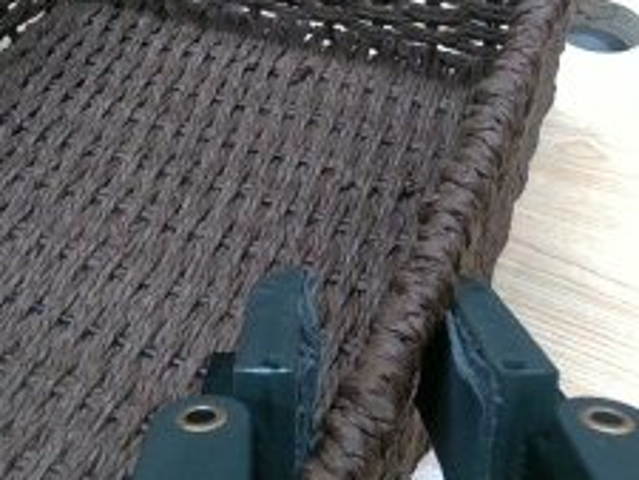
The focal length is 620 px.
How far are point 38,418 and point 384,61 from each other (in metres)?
0.199

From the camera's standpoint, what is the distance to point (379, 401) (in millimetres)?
78

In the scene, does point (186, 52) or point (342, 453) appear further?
point (186, 52)

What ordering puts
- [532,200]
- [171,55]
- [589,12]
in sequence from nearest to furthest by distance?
[532,200], [171,55], [589,12]

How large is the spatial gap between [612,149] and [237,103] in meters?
0.164

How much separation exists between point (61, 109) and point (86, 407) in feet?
0.475

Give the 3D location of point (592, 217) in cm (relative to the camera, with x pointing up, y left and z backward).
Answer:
(0.9, -11.0, -25.0)

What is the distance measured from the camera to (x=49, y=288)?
0.713 feet

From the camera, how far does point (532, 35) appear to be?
0.456ft

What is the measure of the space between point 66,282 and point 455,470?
0.175 m

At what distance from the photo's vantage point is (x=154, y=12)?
310 mm

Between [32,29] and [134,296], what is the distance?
17.1 centimetres

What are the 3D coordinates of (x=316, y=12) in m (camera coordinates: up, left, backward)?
(0.099, 0.001, -0.278)

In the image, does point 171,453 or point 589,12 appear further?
point 589,12

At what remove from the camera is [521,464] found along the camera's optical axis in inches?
2.82

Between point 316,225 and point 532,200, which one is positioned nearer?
point 316,225

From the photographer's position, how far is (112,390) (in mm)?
191

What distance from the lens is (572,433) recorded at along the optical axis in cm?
6.5

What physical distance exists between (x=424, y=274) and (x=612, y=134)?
22.6 centimetres

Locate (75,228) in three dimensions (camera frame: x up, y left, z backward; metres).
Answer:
(0.004, 0.093, -0.234)

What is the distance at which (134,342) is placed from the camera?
20.2 cm

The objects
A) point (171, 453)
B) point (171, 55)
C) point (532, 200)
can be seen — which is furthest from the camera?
point (171, 55)

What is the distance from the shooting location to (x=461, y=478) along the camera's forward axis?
7.9cm
